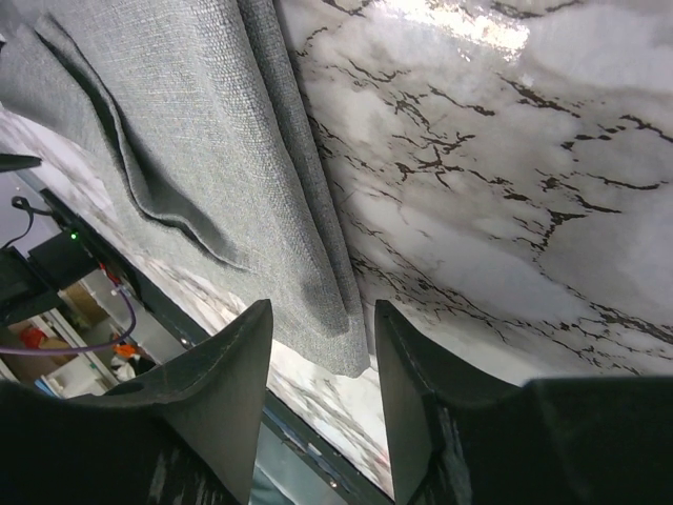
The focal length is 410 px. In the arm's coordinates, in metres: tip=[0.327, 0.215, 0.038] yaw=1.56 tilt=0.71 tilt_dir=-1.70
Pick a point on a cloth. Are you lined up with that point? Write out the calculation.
Cloth: at (176, 89)
Where the gripper would land if lowered vertically: (341, 292)
Error right in the picture ≈ -0.087 m
Error up in the picture ≈ 0.051 m
Picture right, in the arm's axes = (cos(yaw), sin(yaw)) = (cos(1.56), sin(1.56)) = (0.011, 1.000)
Picture up, in the arm's axes = (-sin(yaw), cos(yaw)) = (-1.000, 0.011)
Move = error right × picture right + error up × picture up = -0.087 × (0.011, 1.000) + 0.051 × (-1.000, 0.011) = (-0.052, -0.086) m
Target = tip + move = (0.327, 0.215) + (-0.052, -0.086) = (0.275, 0.129) m
Length of the move = √((-0.052)² + (-0.086)²) = 0.100 m
Lined up (within 0.02 m)? 0.100 ≥ 0.02, so no
